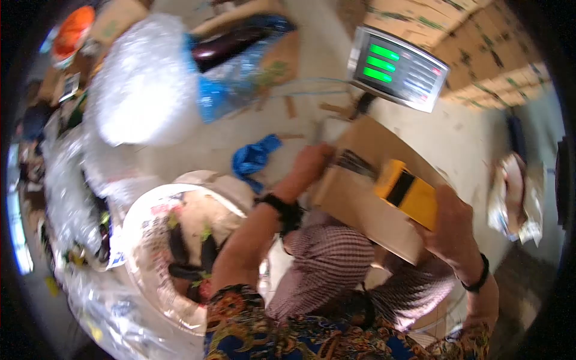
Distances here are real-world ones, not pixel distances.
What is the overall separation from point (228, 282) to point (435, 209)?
13.21 inches

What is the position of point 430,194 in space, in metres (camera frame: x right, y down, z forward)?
(0.203, 0.017, 0.206)

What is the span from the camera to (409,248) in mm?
289

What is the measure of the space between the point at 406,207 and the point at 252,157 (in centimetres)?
53.7

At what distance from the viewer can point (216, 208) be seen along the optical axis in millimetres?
677

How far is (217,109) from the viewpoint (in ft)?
1.619

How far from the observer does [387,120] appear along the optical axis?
66.0cm

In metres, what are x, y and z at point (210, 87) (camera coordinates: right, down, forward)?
(-0.210, -0.255, 0.411)

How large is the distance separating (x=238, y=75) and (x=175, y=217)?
0.621 m

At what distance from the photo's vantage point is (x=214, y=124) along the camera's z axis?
640 mm

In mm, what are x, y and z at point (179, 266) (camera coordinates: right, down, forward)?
(-507, 389, 682)

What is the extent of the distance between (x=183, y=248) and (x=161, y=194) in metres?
0.288

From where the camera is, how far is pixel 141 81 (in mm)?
345

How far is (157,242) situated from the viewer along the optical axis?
651mm

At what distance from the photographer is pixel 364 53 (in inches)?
11.60

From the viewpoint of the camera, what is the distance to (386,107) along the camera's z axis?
65.8 centimetres

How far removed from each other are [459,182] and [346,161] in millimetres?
903
